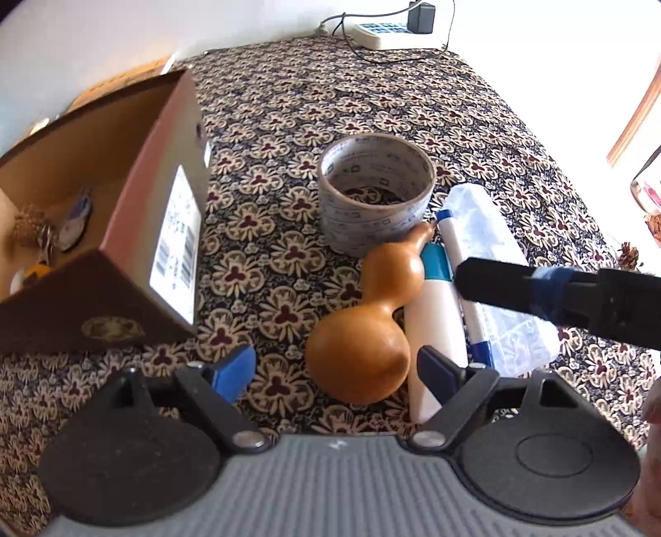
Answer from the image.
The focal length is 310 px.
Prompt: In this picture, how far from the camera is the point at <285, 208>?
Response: The depth is 9.8 in.

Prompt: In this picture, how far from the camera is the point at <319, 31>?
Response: The depth is 18.4 in.

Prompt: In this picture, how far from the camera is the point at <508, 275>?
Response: The depth is 3.8 in.

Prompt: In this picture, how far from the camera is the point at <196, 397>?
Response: The depth is 2.9 in.

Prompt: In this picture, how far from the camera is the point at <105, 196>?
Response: The depth is 9.9 in.

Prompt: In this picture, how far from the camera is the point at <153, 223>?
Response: The depth is 5.5 in.

